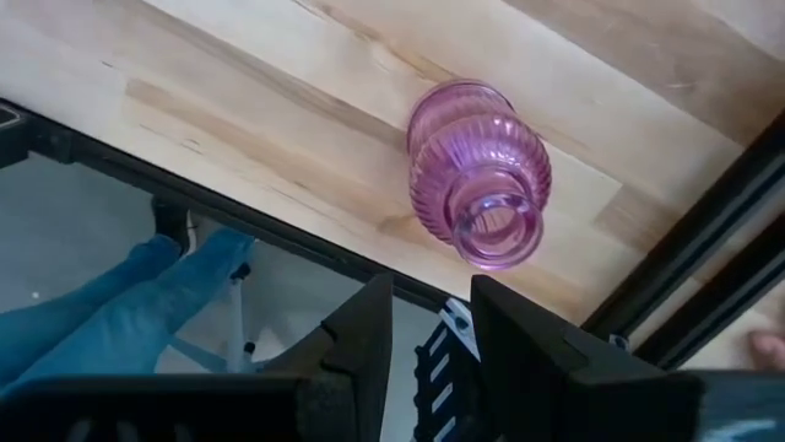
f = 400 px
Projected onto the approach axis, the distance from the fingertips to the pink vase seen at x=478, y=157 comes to 0.058 m.
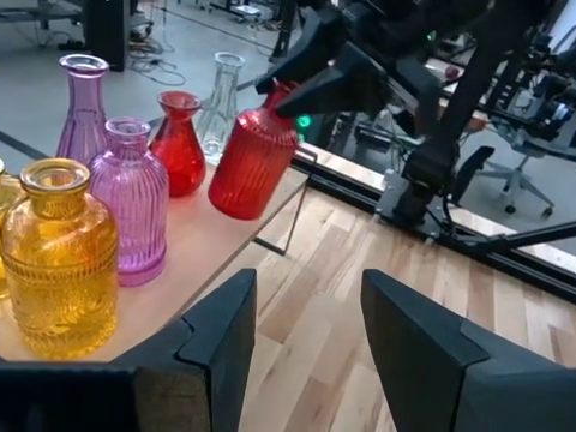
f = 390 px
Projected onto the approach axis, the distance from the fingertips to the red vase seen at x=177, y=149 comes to 0.310 m.
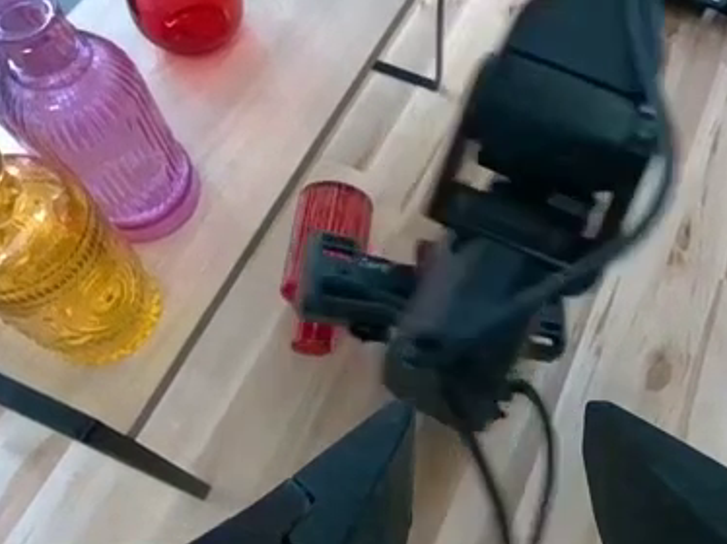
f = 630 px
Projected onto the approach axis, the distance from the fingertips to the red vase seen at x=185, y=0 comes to 0.320 m.
